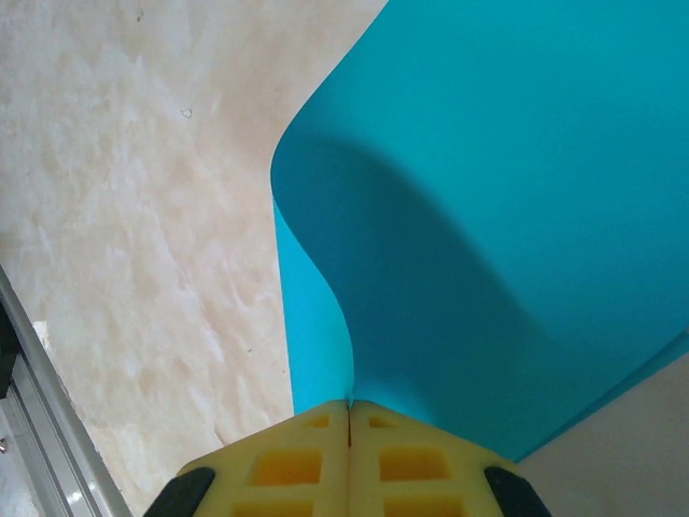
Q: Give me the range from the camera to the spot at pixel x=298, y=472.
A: The distance from the camera to the spot at pixel x=298, y=472 is 0.071 m.
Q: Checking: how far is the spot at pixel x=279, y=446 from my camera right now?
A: The camera is separated from the spot at pixel x=279, y=446 by 0.071 m.
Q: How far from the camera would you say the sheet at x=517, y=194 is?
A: The picture puts the sheet at x=517, y=194 at a depth of 0.092 m.
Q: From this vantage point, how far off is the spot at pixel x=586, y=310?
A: The scene depth at the spot at pixel x=586, y=310 is 0.085 m.
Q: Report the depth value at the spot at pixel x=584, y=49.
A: Measured from the camera, the spot at pixel x=584, y=49 is 0.085 m away.
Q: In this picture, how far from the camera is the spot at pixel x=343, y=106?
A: By my estimate, the spot at pixel x=343, y=106 is 0.117 m from the camera.
